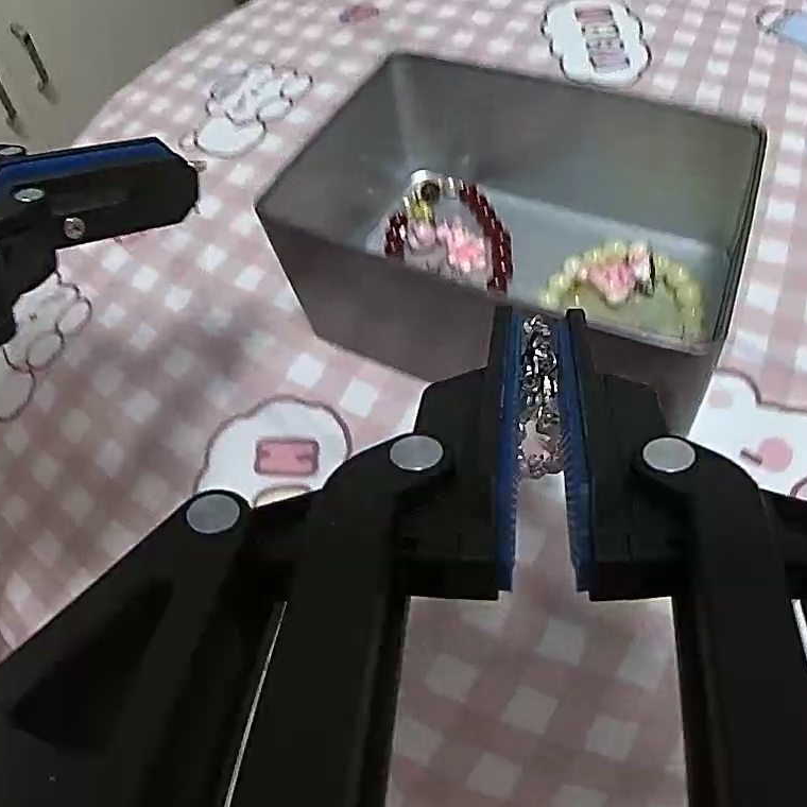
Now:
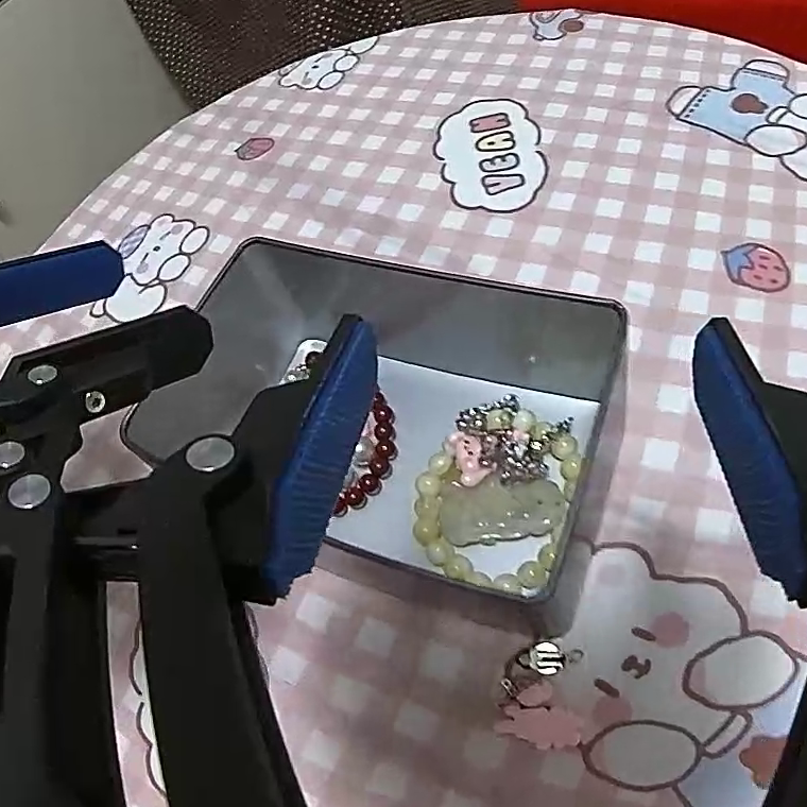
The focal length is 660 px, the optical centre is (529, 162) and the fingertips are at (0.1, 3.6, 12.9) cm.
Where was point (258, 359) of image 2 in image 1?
[369, 184]
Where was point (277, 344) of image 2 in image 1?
[388, 172]
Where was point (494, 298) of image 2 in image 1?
[643, 116]
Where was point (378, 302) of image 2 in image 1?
[508, 134]
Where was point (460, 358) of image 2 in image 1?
[584, 197]
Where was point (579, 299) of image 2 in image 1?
[724, 122]
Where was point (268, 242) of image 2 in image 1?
[414, 57]
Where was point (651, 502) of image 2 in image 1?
[755, 337]
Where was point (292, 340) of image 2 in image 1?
[405, 169]
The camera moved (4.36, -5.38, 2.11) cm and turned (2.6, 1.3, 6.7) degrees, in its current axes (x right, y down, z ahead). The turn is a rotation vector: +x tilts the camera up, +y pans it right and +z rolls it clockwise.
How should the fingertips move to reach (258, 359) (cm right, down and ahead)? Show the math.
In image 1: (369, 184)
Lens distortion: too large to triangulate
Depth by eye ≈ 23.9 cm
Right of the camera ≈ -10.8 cm
Down from the camera ≈ 7.8 cm
Offset = (right, down, depth) - fingertips = (-10.8, 7.8, 23.9) - (0.1, 3.6, 12.9) = (-10.9, 4.2, 11.0) cm
Is that point where the fingertips would close? no
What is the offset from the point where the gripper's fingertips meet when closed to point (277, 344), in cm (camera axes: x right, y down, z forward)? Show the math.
In image 1: (388, 172)
Lens distortion: too large to triangulate
Depth by eye ≈ 25.2 cm
Right of the camera ≈ -10.5 cm
Down from the camera ≈ 7.5 cm
Offset = (right, down, depth) - fingertips = (-10.5, 7.5, 25.2) - (0.1, 3.6, 12.9) = (-10.6, 3.9, 12.3) cm
Is that point where the fingertips would close? no
